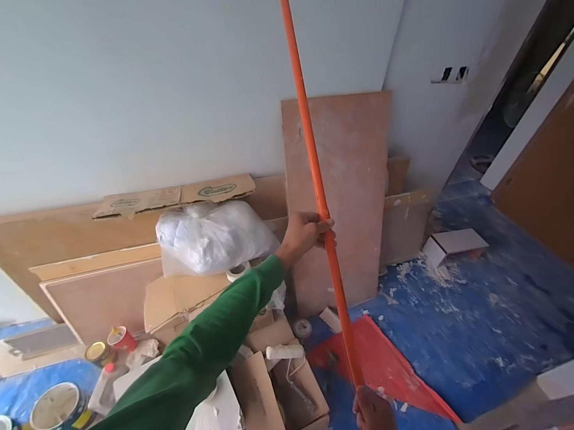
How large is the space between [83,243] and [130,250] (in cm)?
19.9

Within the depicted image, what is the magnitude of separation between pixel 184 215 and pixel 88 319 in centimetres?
86.4

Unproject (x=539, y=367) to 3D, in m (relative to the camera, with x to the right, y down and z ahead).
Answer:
(1.501, 0.909, 1.542)

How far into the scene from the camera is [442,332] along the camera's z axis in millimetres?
1618

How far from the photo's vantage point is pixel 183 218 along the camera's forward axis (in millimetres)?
1130

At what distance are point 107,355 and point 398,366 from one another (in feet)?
5.231

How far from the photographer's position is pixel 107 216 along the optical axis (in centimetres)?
101.0

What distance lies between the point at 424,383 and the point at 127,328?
1.664 metres

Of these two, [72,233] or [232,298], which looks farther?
[72,233]

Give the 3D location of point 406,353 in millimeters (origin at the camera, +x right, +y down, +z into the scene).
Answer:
(706, 821, 1533)

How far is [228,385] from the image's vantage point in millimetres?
1044

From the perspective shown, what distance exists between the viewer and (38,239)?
3.651 feet

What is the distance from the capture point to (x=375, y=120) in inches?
49.68

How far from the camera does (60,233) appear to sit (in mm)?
1147

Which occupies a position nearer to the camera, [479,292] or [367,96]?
[367,96]

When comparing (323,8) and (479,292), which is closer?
(323,8)

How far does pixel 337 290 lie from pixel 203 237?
717mm

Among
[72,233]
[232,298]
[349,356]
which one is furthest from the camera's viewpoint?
[72,233]

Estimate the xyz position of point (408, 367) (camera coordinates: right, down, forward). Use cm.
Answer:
(69.0, 87.2, 148.0)

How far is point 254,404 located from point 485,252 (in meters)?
2.058

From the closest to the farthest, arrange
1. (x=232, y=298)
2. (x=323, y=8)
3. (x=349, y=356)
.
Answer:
(x=232, y=298) < (x=349, y=356) < (x=323, y=8)

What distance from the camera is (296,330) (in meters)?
1.490

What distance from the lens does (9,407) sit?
1.269 metres
